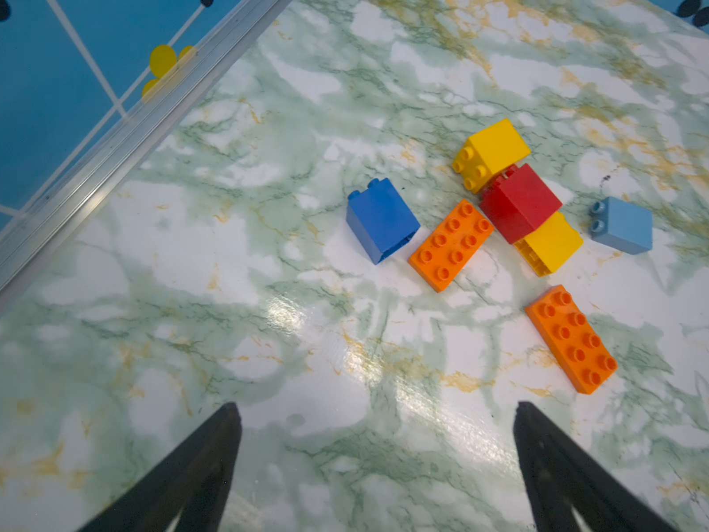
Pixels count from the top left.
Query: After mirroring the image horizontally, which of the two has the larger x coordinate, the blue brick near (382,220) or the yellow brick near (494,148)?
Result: the blue brick
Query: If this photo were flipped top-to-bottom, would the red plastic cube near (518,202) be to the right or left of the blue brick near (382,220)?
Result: right
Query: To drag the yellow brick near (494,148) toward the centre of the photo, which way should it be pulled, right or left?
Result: left
